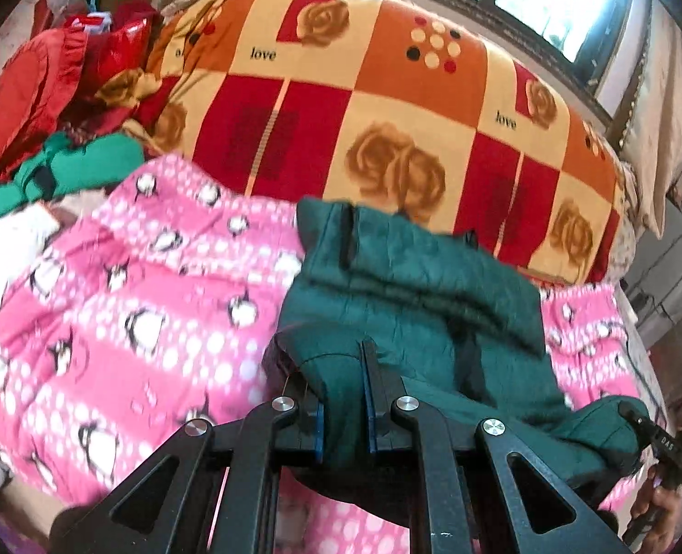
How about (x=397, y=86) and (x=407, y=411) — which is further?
(x=397, y=86)

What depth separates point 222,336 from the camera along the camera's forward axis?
0.27m

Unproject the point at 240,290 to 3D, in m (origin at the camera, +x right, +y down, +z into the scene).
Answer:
(-0.122, 0.017, 0.327)

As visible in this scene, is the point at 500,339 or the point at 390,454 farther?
the point at 500,339

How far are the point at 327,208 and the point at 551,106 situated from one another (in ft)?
2.02

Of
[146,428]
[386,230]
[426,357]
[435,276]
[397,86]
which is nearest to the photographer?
[146,428]

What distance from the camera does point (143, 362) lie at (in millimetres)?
222

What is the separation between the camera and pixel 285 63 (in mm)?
437

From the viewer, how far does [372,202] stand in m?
0.51

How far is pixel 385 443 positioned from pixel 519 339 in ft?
1.34

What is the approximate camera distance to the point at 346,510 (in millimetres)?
190

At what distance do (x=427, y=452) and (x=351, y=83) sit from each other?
0.57 m

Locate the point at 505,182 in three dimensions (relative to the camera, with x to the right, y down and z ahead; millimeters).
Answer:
(357, -207, 514)

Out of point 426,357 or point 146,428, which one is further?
point 426,357

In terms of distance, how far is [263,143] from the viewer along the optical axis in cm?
47.4

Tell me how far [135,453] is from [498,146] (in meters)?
0.75

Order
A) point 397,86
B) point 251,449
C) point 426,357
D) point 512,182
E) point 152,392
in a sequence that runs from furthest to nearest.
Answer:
point 512,182, point 397,86, point 426,357, point 152,392, point 251,449

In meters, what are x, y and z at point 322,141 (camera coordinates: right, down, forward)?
(-0.035, -0.252, 0.482)

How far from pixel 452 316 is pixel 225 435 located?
341mm

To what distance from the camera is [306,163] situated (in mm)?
488

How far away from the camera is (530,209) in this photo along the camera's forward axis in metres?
0.53

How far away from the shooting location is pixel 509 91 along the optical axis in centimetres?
44.0

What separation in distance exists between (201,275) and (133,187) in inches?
7.55
